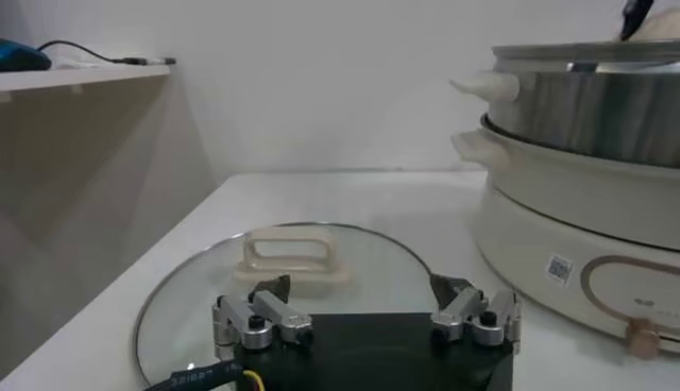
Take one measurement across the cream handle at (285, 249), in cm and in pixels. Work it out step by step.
Real span ≈ 9.0 cm
Edges: (243, 249), (335, 249)
Span in the image = 335 - 243 = 92 px
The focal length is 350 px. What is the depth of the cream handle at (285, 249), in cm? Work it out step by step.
Depth = focal length · real span / span in the image = 350 · 9.0 / 92 = 34.2 cm
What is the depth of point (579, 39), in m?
0.562
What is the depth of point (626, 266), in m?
0.246
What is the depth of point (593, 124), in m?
0.234
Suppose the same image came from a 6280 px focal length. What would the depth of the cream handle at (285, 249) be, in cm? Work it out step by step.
Depth = focal length · real span / span in the image = 6280 · 9.0 / 92 = 614.3 cm
